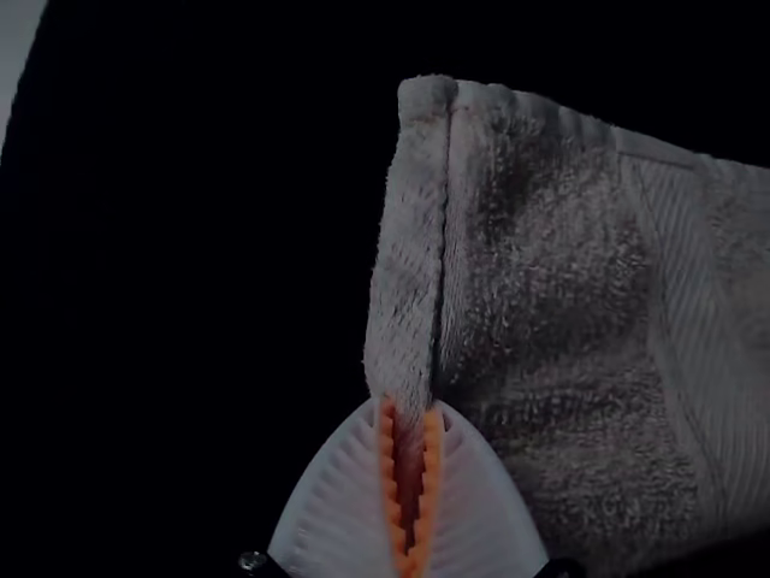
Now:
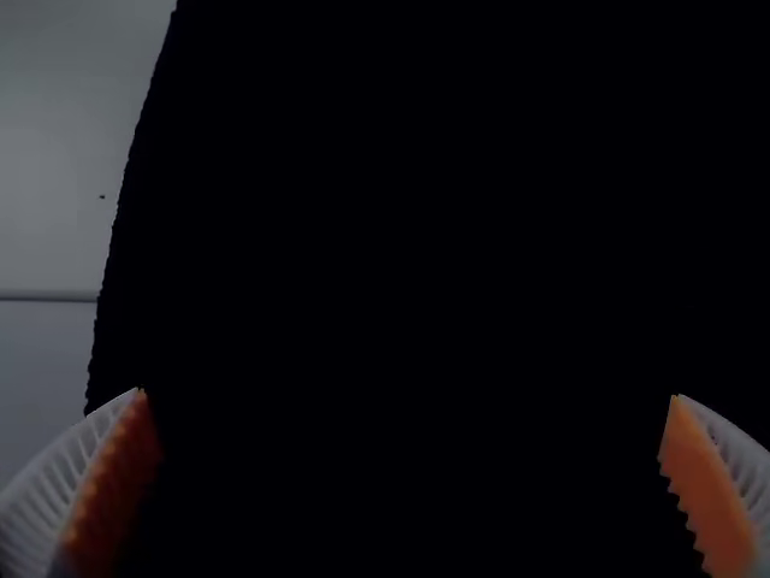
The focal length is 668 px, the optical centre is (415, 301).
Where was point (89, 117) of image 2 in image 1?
out of view
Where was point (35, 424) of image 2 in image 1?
out of view
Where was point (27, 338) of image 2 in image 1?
out of view
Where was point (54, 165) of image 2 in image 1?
out of view
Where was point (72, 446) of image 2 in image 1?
on the gripper
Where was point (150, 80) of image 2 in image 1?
[40, 20]
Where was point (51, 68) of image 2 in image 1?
out of view
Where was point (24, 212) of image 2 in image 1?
out of view
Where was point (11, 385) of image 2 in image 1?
out of view
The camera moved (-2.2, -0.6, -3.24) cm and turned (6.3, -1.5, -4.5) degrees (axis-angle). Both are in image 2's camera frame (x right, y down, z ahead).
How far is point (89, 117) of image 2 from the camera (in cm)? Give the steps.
Match in image 1: out of view, so can't triangulate
Depth: about 23.2 cm
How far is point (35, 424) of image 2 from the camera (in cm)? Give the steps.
Match in image 1: out of view, so can't triangulate
Depth: about 19.0 cm
